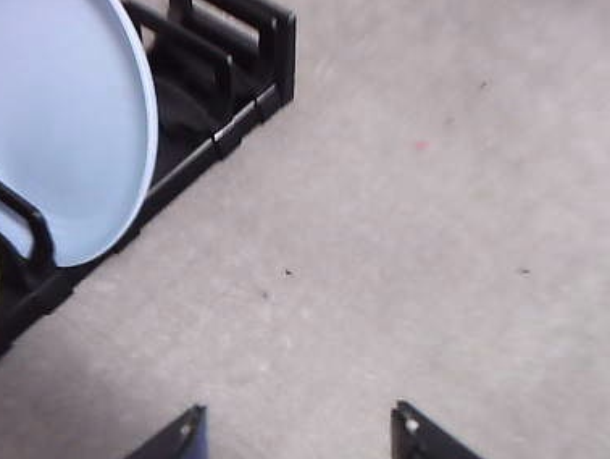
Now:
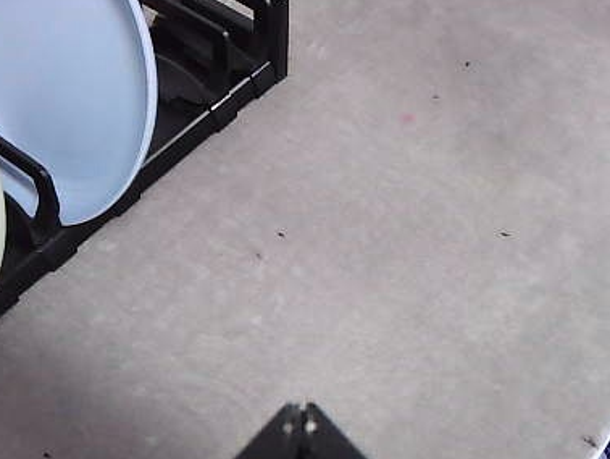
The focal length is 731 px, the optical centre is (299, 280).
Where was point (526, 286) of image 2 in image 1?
[548, 329]
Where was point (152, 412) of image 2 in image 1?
out of view
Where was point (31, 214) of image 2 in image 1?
[26, 256]
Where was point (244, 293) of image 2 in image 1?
[250, 337]
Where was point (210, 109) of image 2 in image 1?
[213, 137]
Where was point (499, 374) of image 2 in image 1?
[520, 425]
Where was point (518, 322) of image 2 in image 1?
[540, 368]
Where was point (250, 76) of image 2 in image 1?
[255, 101]
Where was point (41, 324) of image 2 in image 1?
[35, 372]
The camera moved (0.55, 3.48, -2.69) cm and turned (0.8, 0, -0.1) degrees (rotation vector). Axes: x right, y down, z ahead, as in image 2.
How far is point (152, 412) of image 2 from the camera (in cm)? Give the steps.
Match in image 1: out of view, so can't triangulate
Depth: about 45.0 cm
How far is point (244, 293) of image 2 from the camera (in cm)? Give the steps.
Match in image 1: (250, 337)
Lens distortion: small
With the camera's turn undone = (250, 337) rotated by (-0.8, 0, 0.1) degrees = (250, 347)
Parallax in y = 347 - 293 = 54 px
Pixels from centre = 347 - 280 = 67 px
Depth = (focal length * move down - pixels from centre * move ahead) / parallax = (731 * 3.48 - 67 * (-2.69)) / 54 = (2543.88 - (-180.23)) / 54 = 2724.11 / 54 = 50.4 cm
